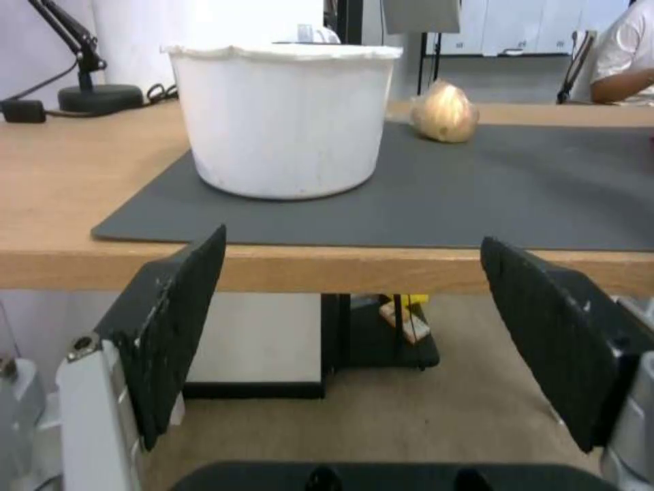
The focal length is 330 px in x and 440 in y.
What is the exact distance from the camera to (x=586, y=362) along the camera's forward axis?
0.260 ft

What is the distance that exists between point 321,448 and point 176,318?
1027 mm

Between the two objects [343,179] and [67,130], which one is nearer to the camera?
[343,179]

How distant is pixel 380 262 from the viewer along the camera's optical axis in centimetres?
25.4

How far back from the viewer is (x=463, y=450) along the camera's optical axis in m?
1.013

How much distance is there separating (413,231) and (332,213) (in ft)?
0.233

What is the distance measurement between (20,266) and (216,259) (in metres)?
0.236

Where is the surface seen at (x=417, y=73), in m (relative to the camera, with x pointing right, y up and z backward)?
(0.820, 1.159, -2.964)

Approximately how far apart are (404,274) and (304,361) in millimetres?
908

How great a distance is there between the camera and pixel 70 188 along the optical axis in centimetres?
33.9

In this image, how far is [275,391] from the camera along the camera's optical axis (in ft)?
3.753

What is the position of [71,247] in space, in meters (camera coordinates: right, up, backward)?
(-0.198, -0.001, -0.254)

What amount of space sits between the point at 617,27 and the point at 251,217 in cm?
231.0

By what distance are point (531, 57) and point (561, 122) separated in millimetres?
2882

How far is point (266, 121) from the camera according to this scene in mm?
271

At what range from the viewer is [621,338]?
2.92 inches

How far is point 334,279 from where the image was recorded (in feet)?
0.850

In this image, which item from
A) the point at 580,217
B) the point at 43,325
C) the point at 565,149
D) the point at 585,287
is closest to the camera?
the point at 585,287

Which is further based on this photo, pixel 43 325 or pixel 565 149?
pixel 43 325

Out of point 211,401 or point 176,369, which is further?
point 211,401

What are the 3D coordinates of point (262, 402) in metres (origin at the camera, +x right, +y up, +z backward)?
(-0.219, -0.402, -1.136)

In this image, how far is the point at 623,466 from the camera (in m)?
0.073

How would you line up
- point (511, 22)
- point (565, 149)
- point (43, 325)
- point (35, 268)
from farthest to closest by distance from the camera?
point (511, 22) → point (43, 325) → point (565, 149) → point (35, 268)
